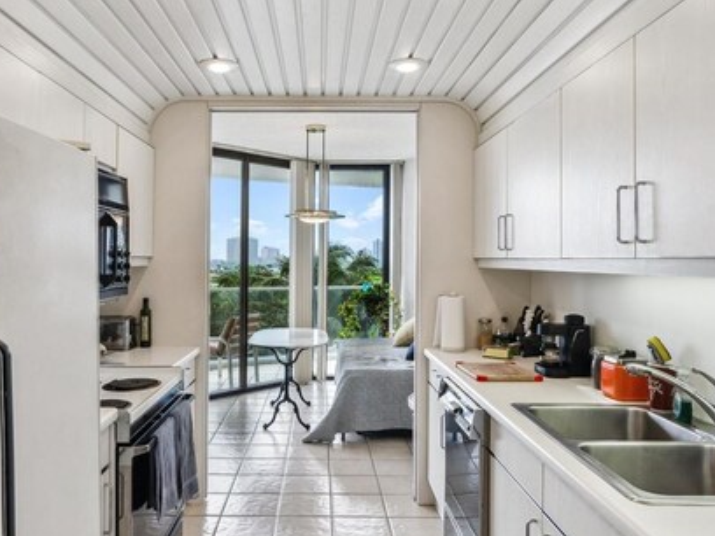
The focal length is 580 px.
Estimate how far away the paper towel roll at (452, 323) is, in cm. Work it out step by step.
Opposite edges: (450, 294), (450, 351)
Physical size ≈ 33.3 cm
Size in the image = 351 − 294 = 57 px
Depth = focal length × physical size ÷ size in the image = 580 × 33.3 ÷ 57 = 338.8 cm
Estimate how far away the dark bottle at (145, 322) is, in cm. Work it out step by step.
Opposite edges: (145, 296), (145, 347)
Physical size ≈ 30.6 cm
Size in the image = 347 − 296 = 51 px
Depth = focal length × physical size ÷ size in the image = 580 × 30.6 ÷ 51 = 348.0 cm
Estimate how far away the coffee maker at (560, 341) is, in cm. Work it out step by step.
Opposite edges: (566, 314), (566, 377)
Physical size ≈ 29.2 cm
Size in the image = 377 − 314 = 63 px
Depth = focal length × physical size ÷ size in the image = 580 × 29.2 ÷ 63 = 268.8 cm
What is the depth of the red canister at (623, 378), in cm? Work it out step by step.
Opposite edges: (600, 380), (648, 380)
Physical size ≈ 18.3 cm
Size in the image = 648 − 600 = 48 px
Depth = focal length × physical size ÷ size in the image = 580 × 18.3 ÷ 48 = 221.1 cm
